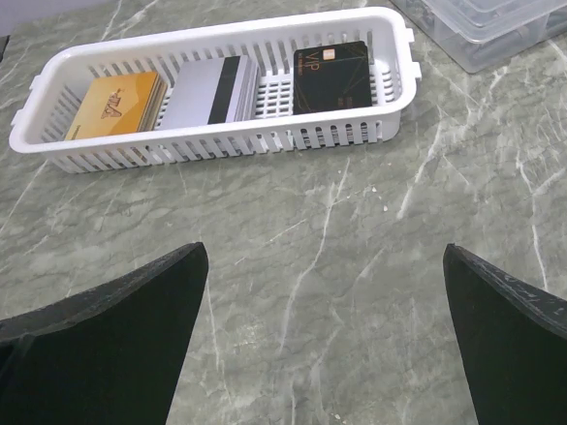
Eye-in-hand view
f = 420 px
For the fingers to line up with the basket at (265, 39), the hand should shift two inches left.
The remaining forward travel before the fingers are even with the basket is eight inches.
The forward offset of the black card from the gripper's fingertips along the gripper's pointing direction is seven inches.
